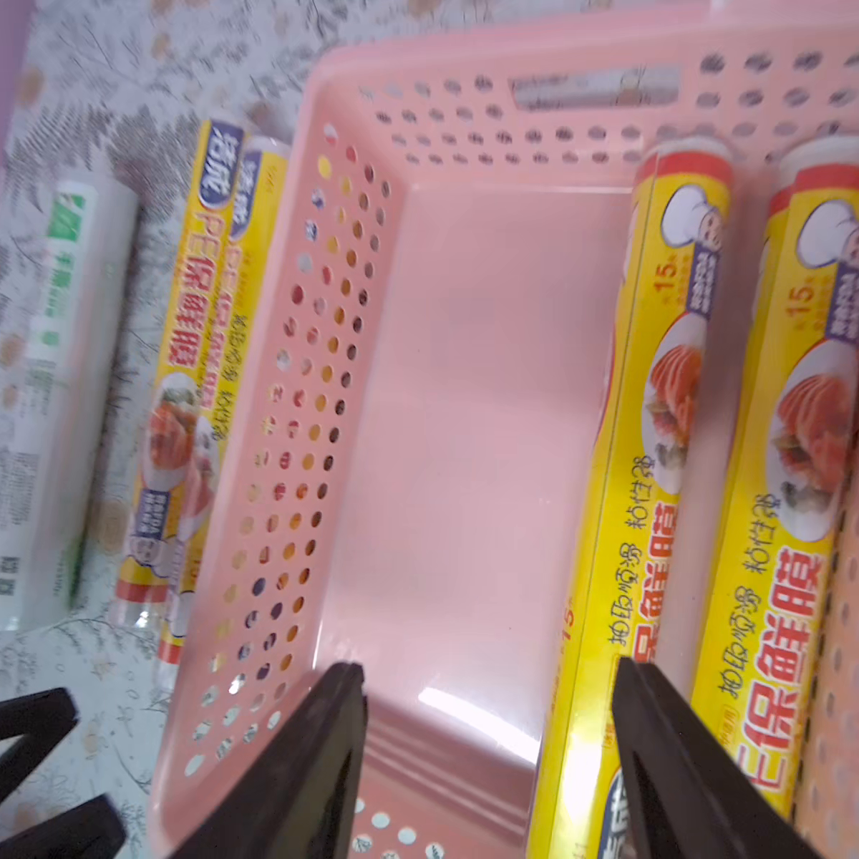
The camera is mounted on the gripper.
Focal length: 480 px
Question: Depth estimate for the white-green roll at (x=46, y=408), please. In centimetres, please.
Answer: 33.0 centimetres

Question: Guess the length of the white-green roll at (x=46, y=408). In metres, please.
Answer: 0.357 metres

